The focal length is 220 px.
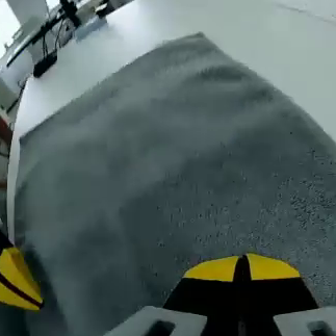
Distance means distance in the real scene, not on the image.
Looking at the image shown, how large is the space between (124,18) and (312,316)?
2.183 feet

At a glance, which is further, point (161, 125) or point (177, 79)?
point (177, 79)

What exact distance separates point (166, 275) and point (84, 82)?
0.333m

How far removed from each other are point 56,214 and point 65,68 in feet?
1.302

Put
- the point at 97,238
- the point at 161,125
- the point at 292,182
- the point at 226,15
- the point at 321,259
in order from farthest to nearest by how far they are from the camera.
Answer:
the point at 226,15
the point at 161,125
the point at 97,238
the point at 292,182
the point at 321,259

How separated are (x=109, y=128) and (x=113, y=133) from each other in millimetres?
13

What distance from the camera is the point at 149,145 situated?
0.656ft

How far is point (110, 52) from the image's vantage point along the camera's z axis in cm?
37.3

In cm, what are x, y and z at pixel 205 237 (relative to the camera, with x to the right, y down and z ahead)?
(2.3, 4.7, 14.1)

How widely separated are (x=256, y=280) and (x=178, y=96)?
18.9cm

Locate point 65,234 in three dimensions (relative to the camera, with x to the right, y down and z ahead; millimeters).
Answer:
(-108, 65, 197)

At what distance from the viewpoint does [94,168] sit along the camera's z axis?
218 millimetres

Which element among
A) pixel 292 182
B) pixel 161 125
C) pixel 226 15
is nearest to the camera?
pixel 292 182

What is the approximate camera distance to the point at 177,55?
266 mm

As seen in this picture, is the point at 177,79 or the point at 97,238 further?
the point at 177,79

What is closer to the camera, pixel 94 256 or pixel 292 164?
pixel 292 164

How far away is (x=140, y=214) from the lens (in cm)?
17.0

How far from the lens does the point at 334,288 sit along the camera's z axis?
89 mm

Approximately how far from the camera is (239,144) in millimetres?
162

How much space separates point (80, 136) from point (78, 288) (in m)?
0.172

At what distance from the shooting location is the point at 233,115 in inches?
7.04

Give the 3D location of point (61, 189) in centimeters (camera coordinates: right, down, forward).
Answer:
(-12.4, 2.4, 23.0)

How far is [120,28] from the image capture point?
0.450 m
